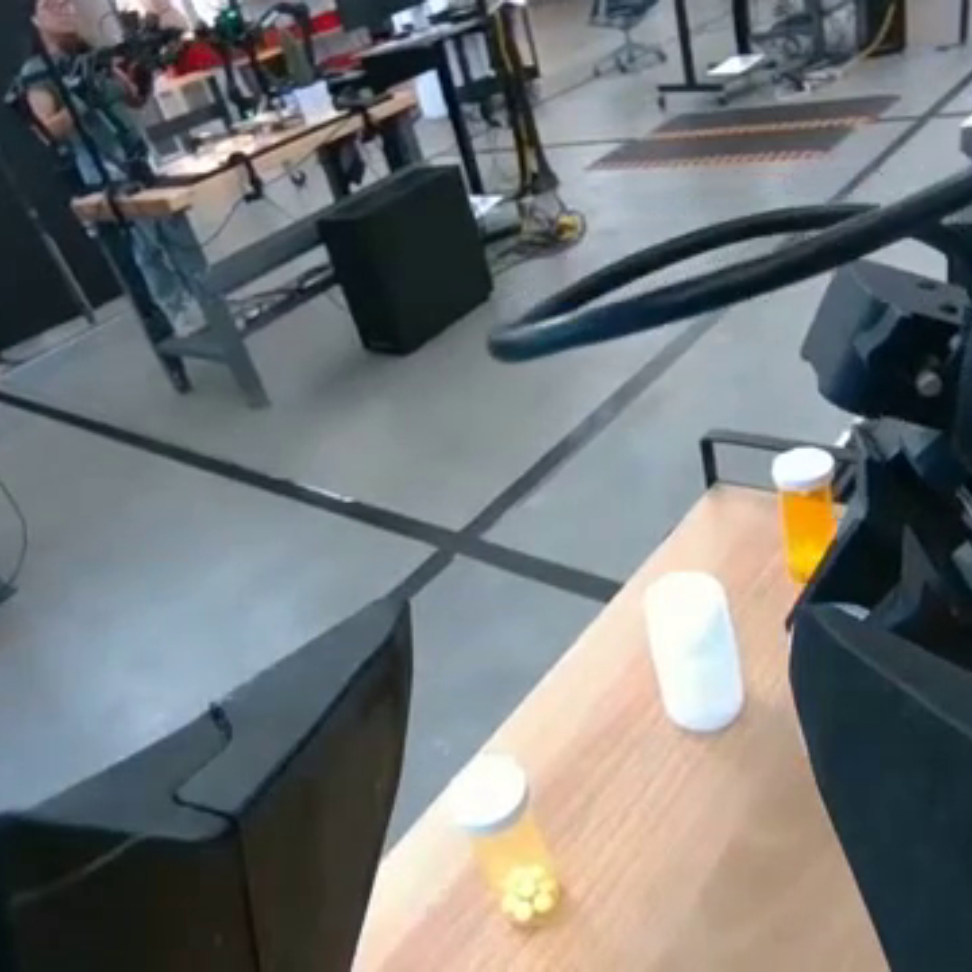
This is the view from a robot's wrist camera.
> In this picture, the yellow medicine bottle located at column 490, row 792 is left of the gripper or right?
Left.
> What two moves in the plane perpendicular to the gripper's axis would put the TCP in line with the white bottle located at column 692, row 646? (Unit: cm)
Right by 4.8 centimetres and down by 11.7 centimetres.
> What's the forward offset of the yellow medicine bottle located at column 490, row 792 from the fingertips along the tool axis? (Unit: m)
0.136 metres.
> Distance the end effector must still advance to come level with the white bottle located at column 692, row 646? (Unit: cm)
20.3 centimetres.
